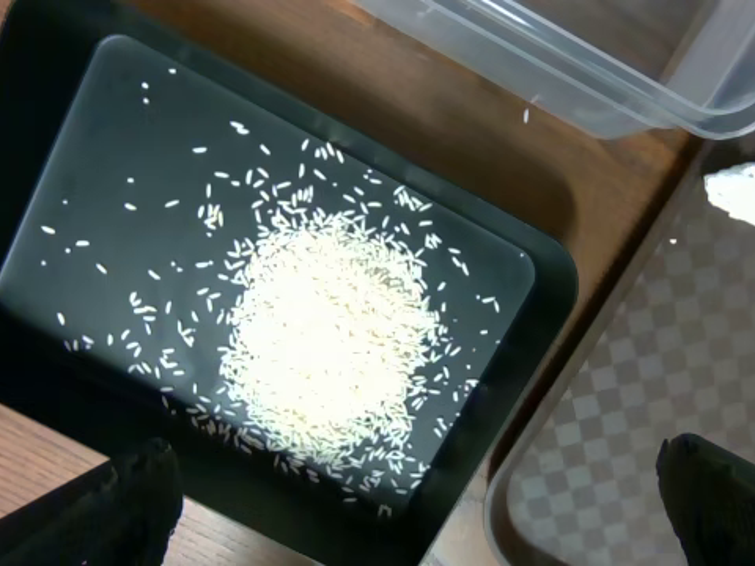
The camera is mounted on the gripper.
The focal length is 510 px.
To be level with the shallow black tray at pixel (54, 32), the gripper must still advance 184 mm.
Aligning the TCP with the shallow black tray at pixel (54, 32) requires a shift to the left.
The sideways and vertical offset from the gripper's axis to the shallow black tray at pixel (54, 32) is 163 mm to the left and 74 mm up.
